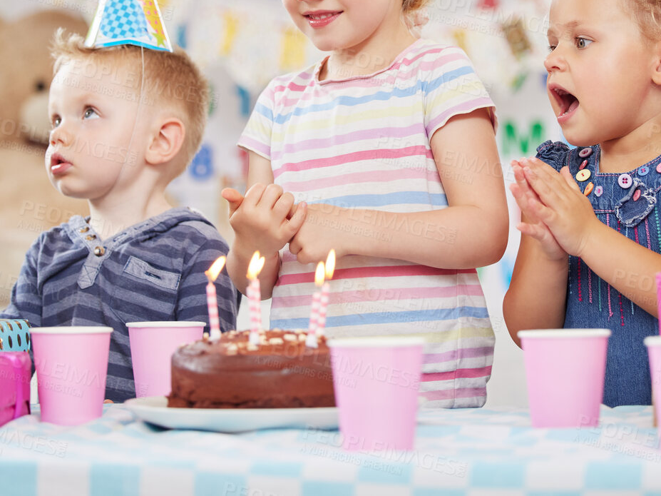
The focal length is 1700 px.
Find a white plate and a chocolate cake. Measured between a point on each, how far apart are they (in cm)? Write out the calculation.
White plate: at (230, 416), depth ≈ 159.0 cm
Chocolate cake: at (253, 372), depth ≈ 163.9 cm
Gap in the image plane ≈ 3.6 cm
Depth gap = 163.9 - 159.0 = 4.9 cm
Total distance = √(gap in the image plane² + depth gap²) = √(3.6² + 4.9²) = 6.1 cm
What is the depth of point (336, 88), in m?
2.303
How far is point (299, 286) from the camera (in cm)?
221.3
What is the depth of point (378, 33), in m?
2.306
